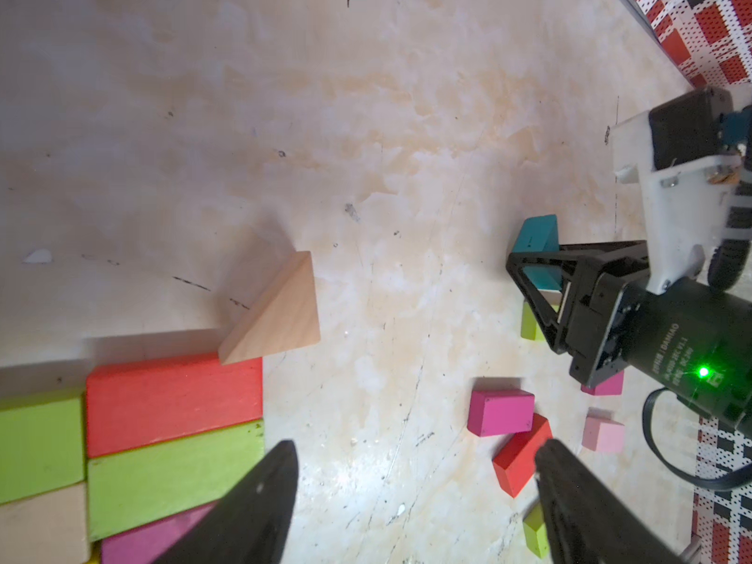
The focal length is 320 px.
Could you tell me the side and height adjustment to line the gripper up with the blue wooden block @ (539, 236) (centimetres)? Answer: Adjust 9.8 centimetres right and 0.1 centimetres up.
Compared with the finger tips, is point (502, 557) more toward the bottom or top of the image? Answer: Point (502, 557) is closer to the bottom edge than the finger tips.
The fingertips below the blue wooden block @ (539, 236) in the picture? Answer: Yes.
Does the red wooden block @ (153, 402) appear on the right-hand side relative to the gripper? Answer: No.
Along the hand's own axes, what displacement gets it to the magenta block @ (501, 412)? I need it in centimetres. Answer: Move 6.5 centimetres right, 10.8 centimetres down and 11.2 centimetres forward.
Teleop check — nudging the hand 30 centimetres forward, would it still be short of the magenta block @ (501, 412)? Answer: No.
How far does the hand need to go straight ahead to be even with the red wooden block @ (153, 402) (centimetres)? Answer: The red wooden block @ (153, 402): 3.0 centimetres.
